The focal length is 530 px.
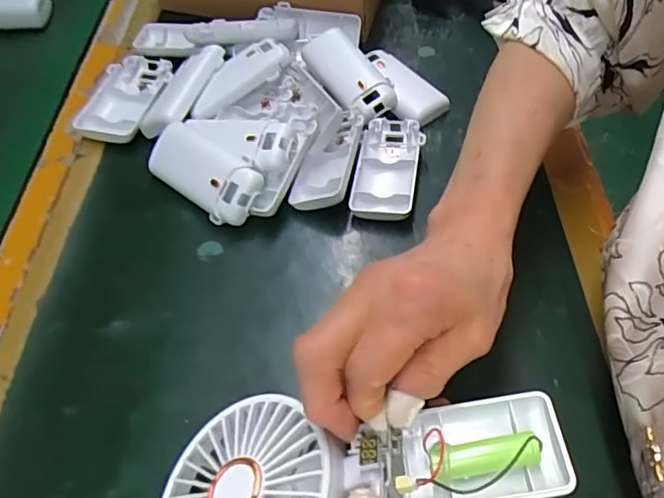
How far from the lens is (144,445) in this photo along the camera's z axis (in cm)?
30.8

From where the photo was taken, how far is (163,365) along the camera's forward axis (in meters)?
0.331

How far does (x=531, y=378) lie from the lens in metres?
0.311

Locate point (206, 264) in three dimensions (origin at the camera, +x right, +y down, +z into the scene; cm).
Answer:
(-8.2, 1.0, 37.4)

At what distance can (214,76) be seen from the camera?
439 millimetres

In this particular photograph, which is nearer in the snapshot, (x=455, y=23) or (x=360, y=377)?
(x=360, y=377)

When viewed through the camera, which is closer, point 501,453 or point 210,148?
point 501,453

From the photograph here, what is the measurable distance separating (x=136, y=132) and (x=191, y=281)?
14.5 cm

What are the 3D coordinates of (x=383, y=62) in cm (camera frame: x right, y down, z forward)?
(4.7, -16.8, 46.4)

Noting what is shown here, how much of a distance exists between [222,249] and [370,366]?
18.9 cm

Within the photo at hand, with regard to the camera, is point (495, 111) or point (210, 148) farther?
point (210, 148)

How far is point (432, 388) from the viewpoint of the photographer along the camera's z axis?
23.5 centimetres

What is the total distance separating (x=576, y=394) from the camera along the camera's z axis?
0.303 meters

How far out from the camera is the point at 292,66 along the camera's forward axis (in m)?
0.440

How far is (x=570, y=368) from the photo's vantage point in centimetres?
31.3

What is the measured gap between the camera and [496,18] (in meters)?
0.343

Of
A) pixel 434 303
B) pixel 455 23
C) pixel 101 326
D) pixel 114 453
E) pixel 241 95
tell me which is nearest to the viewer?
pixel 434 303

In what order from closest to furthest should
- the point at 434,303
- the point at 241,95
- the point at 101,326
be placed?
the point at 434,303 → the point at 101,326 → the point at 241,95

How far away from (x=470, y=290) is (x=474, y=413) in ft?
0.202

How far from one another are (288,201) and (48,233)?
0.538 ft

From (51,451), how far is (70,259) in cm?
12.5

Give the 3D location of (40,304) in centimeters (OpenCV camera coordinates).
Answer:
(-17.9, 3.4, 36.2)

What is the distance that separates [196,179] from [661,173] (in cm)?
29.2
